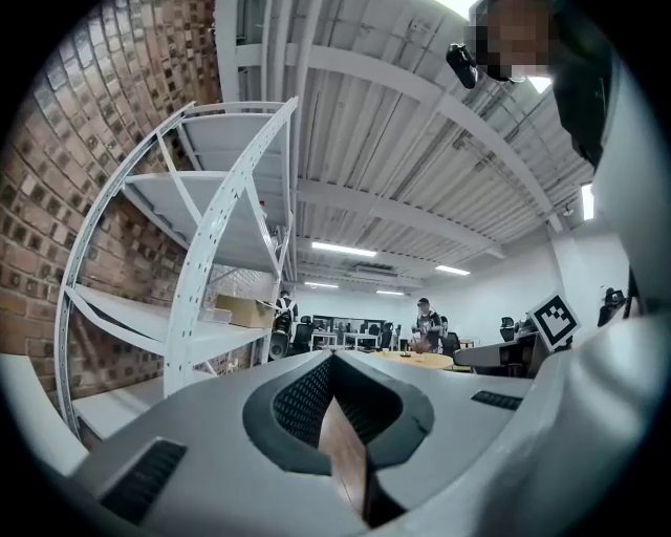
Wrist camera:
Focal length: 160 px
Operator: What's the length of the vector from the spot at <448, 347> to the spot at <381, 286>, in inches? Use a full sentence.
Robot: The vector from the spot at <448, 347> to the spot at <381, 286> has a length of 107.0 inches.
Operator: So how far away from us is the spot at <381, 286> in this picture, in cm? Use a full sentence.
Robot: Along the camera's viewing axis, the spot at <381, 286> is 494.2 centimetres out.
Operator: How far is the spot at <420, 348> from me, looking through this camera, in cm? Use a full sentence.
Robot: Seen from the camera, the spot at <420, 348> lies at a depth of 135.2 centimetres.
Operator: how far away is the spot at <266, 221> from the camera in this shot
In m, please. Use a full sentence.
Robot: Relative to the camera, the spot at <266, 221> sits at a depth of 1.257 metres.
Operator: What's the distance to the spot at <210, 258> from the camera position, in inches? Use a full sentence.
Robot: The camera sees the spot at <210, 258> at a depth of 10.4 inches.
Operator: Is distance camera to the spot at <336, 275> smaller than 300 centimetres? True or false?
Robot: false
